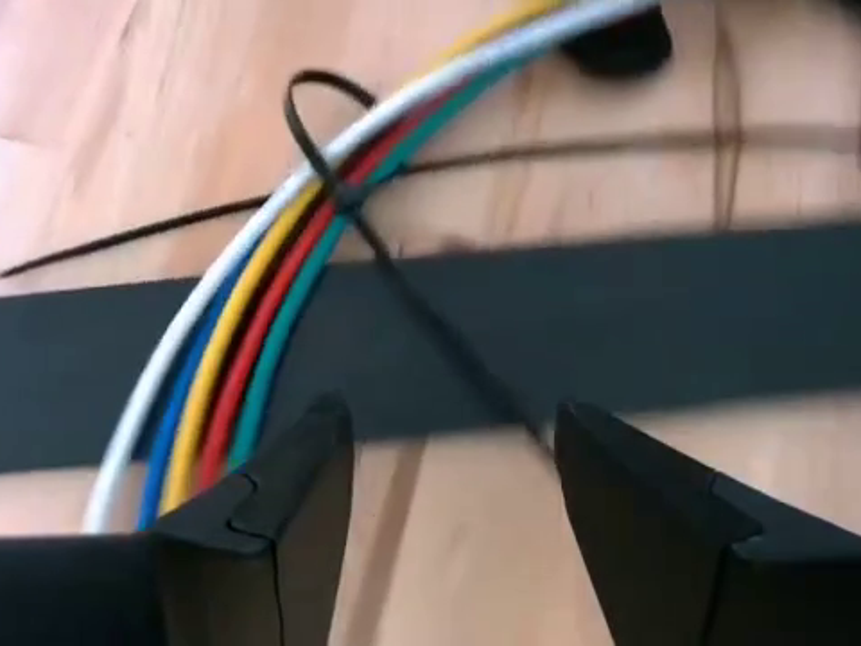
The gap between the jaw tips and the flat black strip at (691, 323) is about 3.5 inches.
